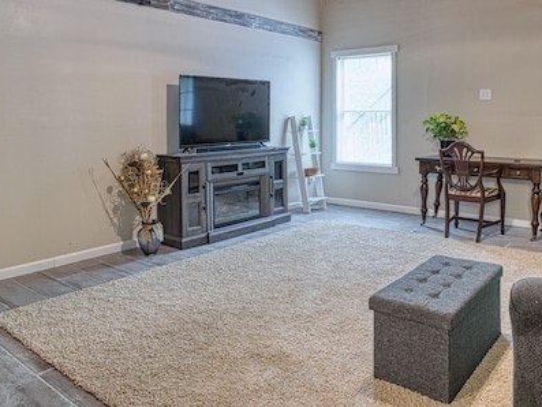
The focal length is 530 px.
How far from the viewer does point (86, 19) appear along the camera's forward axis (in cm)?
473

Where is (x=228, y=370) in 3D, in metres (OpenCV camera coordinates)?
(-0.20, 0.81, 2.58)

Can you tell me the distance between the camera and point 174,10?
5.40 metres

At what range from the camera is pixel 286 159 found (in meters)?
6.26

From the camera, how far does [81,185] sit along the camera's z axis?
4.82 m

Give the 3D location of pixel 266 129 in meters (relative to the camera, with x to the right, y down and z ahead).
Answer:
(-0.04, -0.87, 6.20)

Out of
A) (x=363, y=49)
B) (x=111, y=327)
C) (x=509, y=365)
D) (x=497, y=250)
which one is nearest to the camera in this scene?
(x=509, y=365)

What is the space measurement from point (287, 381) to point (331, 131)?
526 cm

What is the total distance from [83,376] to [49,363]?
0.91 feet

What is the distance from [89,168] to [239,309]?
2.24m

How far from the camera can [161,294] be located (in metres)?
3.78

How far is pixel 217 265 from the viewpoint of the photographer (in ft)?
14.6

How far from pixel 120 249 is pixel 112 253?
0.10 m

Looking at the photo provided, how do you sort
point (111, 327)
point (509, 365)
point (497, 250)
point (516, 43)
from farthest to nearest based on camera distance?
point (516, 43) > point (497, 250) > point (111, 327) > point (509, 365)

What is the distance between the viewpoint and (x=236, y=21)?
19.7 ft

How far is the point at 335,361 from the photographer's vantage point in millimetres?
2615

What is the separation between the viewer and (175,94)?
17.9ft

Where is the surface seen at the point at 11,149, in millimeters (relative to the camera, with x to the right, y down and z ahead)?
(-1993, -418, 4343)

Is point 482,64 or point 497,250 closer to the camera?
point 497,250

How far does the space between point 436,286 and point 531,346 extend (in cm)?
83

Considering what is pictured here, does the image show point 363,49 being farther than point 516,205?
Yes

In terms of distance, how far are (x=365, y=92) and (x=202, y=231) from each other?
10.2 feet

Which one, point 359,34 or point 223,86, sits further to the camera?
point 359,34
